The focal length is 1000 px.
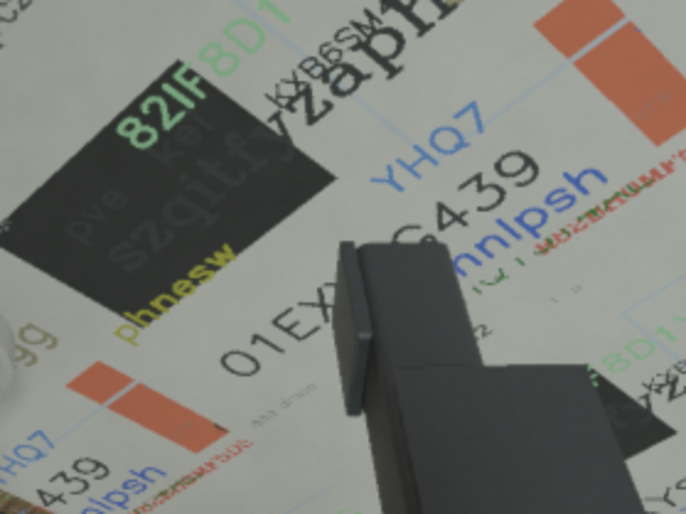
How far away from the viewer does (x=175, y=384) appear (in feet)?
1.683

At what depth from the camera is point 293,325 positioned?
495mm

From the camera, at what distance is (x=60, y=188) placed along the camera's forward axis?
1.343 feet

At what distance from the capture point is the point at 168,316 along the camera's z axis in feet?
1.561

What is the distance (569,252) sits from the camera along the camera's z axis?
0.487m
